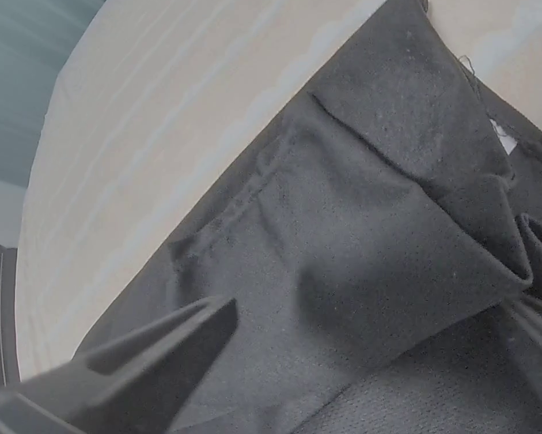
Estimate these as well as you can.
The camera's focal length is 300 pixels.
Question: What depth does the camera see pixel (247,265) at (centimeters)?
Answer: 15.7 centimeters.

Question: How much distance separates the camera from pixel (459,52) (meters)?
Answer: 0.101 meters.

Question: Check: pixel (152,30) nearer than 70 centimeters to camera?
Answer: Yes.

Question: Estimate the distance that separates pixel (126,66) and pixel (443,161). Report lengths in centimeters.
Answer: 45.4 centimeters.

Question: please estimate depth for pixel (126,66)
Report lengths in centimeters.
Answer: 39.7 centimeters.

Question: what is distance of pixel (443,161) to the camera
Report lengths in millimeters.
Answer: 98 millimeters.

